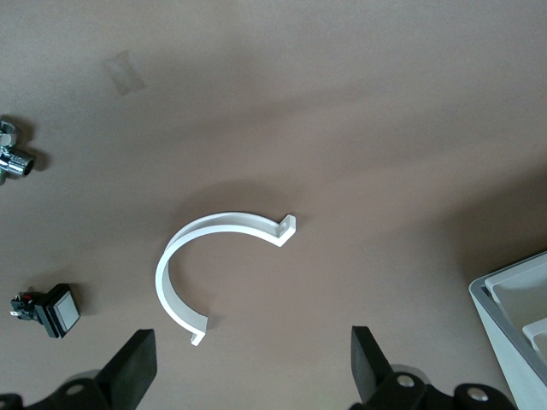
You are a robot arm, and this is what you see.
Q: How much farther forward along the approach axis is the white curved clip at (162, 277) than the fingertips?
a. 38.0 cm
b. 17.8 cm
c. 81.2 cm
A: b
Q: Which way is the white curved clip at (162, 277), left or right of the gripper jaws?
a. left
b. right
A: a
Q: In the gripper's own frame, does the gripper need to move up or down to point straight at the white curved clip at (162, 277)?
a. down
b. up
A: a
